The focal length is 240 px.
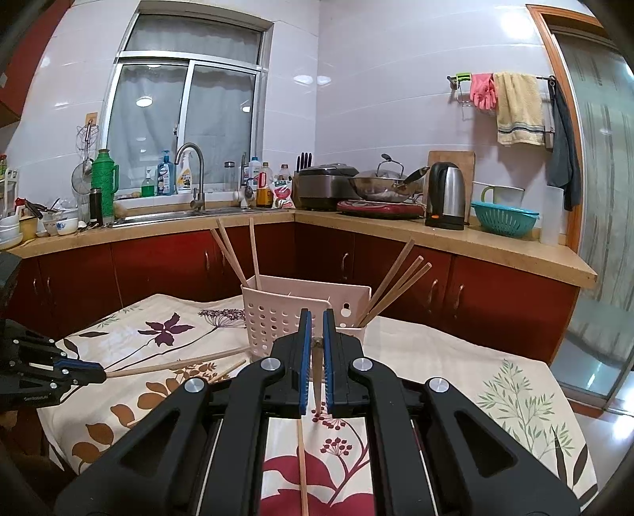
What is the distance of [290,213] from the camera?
1085mm

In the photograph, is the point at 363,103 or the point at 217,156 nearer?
the point at 363,103

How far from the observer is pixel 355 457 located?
0.213m

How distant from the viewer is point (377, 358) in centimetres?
41.0

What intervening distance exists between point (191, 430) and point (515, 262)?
637 mm

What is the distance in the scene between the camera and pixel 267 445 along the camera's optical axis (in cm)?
22.7

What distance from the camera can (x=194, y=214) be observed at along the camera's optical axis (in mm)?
1022

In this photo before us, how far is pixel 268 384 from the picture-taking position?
0.067 meters

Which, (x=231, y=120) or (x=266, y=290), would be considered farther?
(x=231, y=120)

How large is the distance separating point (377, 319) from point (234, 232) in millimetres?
644

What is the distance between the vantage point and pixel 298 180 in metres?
1.234

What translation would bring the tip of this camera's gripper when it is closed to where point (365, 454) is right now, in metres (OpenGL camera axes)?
(0.056, -0.201, -0.087)

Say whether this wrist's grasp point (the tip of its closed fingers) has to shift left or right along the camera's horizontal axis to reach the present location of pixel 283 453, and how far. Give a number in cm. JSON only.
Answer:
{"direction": "left", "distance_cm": 4.1}

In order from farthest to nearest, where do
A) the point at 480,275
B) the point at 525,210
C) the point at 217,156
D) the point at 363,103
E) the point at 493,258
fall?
the point at 217,156 > the point at 363,103 > the point at 525,210 > the point at 480,275 > the point at 493,258

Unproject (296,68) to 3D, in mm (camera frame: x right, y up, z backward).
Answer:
(-169, 1455, -1494)

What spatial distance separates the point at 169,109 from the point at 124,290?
1231 millimetres

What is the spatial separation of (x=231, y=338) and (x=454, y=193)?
77.7cm

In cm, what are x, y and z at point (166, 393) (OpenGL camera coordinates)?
(-23.3, -21.2, -27.9)

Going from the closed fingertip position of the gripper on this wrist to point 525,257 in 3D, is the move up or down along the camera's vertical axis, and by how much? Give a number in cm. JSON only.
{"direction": "up", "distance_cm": 3.2}

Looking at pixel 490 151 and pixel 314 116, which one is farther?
pixel 314 116

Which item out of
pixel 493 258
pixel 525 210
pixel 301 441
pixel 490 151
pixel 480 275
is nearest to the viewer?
pixel 301 441

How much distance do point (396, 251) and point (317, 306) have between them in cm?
47.5

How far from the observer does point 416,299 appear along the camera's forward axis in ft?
2.244

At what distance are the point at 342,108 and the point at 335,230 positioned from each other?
3.660 ft

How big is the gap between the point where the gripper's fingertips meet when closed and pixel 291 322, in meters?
0.215

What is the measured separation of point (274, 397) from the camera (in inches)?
2.47

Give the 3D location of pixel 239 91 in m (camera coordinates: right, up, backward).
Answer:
(-0.583, 1.231, -1.460)
